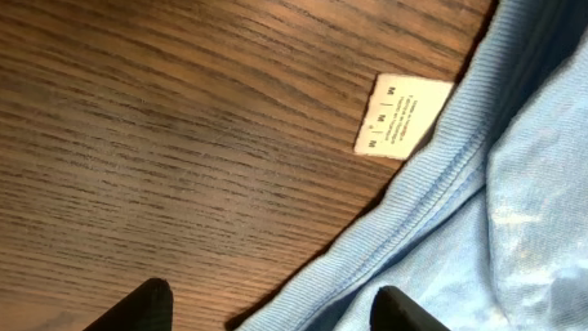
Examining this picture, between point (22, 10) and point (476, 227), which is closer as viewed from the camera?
point (22, 10)

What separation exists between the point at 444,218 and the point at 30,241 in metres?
0.139

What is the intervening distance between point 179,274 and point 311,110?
7.6 centimetres

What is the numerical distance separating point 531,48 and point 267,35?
0.074m

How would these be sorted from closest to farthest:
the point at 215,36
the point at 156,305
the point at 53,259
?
the point at 156,305 < the point at 215,36 < the point at 53,259

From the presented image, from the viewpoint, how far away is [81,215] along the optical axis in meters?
0.129

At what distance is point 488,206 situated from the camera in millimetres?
149

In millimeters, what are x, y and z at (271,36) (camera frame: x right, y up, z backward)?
(-6, 34, -108)

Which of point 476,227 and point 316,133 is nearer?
point 316,133

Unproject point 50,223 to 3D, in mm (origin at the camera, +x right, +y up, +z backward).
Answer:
(-77, -18, -129)

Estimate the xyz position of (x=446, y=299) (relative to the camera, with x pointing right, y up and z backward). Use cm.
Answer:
(6.1, -5.4, -17.3)

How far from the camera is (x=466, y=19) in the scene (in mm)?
113

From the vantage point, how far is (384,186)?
0.140 m

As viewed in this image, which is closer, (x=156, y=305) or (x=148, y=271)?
(x=156, y=305)

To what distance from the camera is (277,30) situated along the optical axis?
0.107 meters

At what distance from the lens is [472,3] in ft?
0.364

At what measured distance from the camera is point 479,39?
0.117m

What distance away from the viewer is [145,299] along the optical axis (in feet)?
0.260

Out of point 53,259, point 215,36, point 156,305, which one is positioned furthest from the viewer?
point 53,259

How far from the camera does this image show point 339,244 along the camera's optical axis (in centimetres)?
14.9

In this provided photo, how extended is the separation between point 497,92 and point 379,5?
4.6 cm
